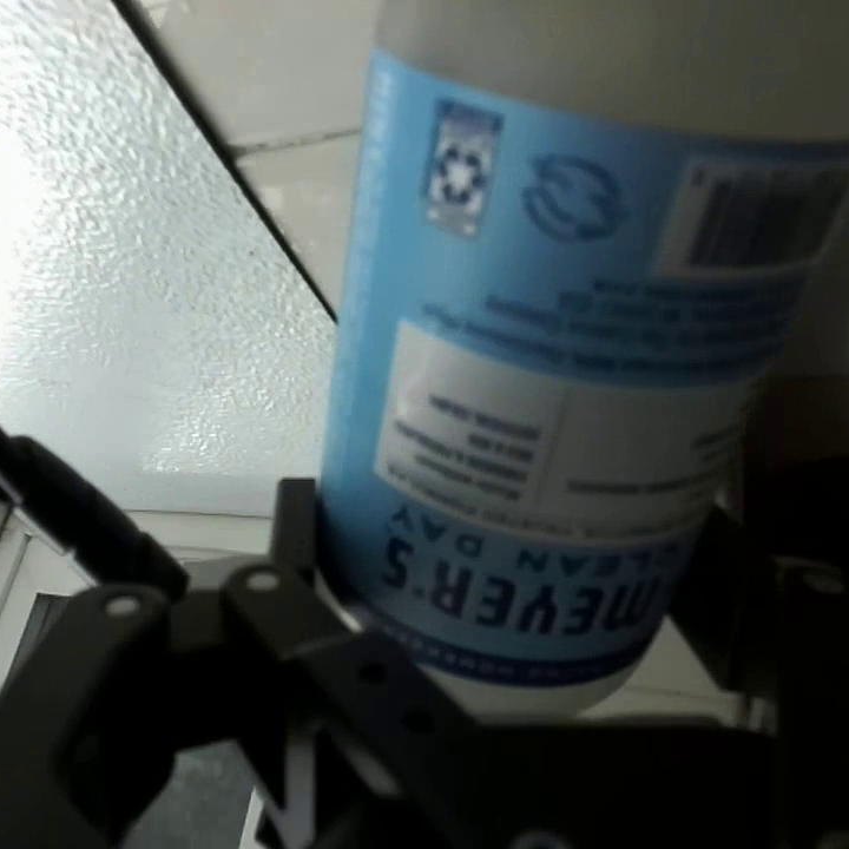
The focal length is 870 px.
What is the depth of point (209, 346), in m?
0.316
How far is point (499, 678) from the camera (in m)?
0.131
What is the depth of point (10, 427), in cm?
44.5
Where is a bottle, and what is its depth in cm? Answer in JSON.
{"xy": [561, 296], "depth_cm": 10.2}
